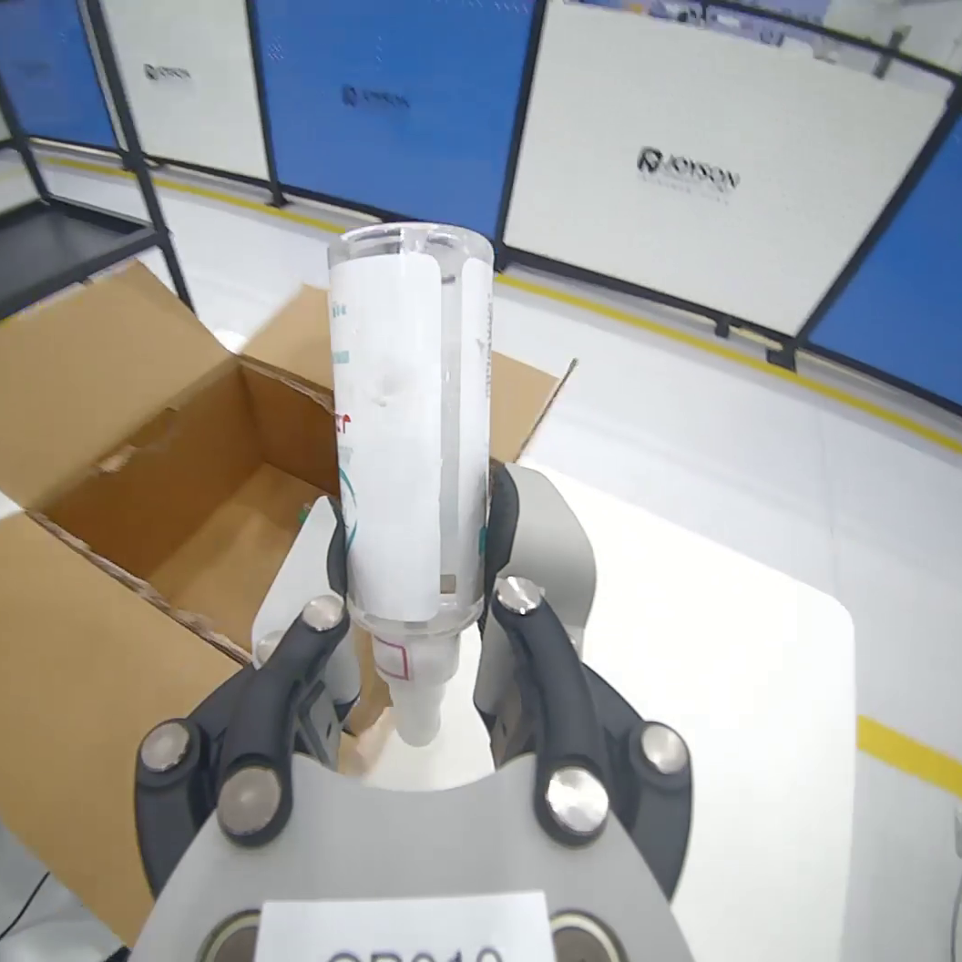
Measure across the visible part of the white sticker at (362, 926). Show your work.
Actual size ≈ 3.2 cm
Edge pixels: (259, 926), (549, 926)
Apparent size = 549 − 259 = 290 px
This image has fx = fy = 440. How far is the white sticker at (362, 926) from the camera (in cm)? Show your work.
Depth = focal length × actual size ÷ apparent size = 440 × 3.2 ÷ 290 = 4.9 cm
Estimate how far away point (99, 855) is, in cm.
17.6
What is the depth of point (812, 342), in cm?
193.9
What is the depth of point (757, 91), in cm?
149.6
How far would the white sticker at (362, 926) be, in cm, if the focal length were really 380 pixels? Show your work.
Depth = focal length × actual size ÷ apparent size = 380 × 3.2 ÷ 290 = 4.2 cm
